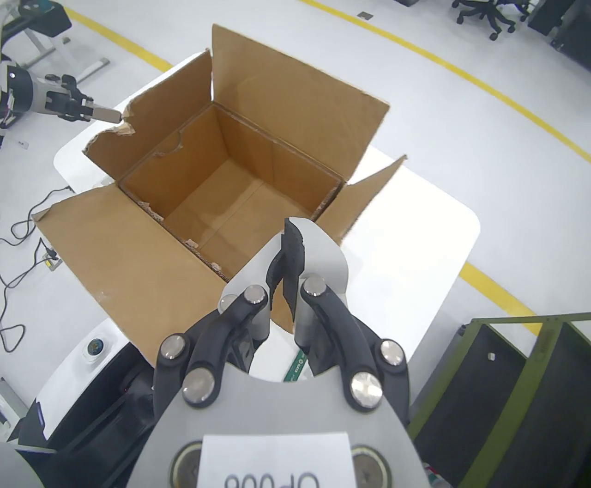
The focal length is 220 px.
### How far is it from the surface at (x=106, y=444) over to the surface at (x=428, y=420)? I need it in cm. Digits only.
101.1

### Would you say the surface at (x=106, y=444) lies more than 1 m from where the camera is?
No

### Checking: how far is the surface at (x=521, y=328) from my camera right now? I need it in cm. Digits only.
80.5

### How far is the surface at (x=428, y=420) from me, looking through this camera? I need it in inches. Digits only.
28.0

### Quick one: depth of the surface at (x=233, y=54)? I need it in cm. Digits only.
28.7

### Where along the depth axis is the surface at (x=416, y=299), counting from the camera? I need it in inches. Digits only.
17.3

